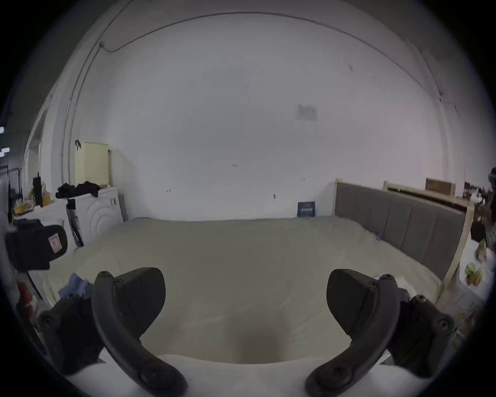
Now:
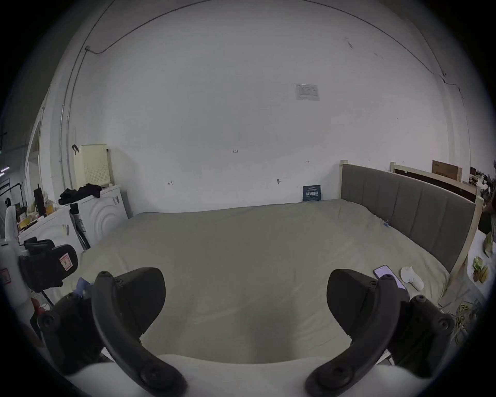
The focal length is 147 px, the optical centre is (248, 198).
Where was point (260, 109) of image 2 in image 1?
[261, 126]
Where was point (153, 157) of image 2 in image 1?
[153, 163]
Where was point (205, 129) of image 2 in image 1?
[207, 141]
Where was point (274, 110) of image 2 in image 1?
[275, 128]
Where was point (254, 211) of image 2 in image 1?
[249, 224]
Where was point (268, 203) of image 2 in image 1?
[263, 217]
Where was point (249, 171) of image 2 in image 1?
[246, 185]
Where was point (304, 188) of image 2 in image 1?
[299, 204]
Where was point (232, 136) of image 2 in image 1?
[232, 150]
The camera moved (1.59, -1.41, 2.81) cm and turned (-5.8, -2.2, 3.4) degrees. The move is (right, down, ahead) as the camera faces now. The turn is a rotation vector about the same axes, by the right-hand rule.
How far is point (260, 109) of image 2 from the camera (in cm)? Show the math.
Same point in image 1: (261, 126)
Lens distortion: too large to triangulate
Depth ~ 105.9 cm
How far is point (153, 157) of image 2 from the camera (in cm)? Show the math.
Same point in image 1: (153, 163)
Lens distortion: too large to triangulate
Depth ~ 116.6 cm
